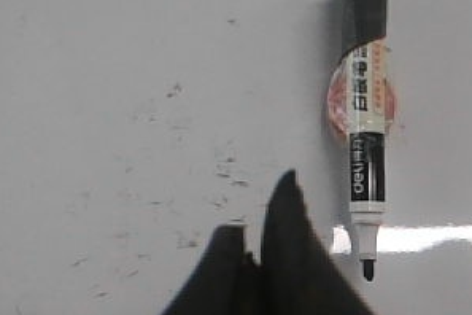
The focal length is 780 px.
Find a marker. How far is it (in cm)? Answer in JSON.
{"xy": [369, 104], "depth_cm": 31.8}
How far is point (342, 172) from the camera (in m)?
0.34
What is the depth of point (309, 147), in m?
0.34
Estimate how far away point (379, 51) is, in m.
0.32
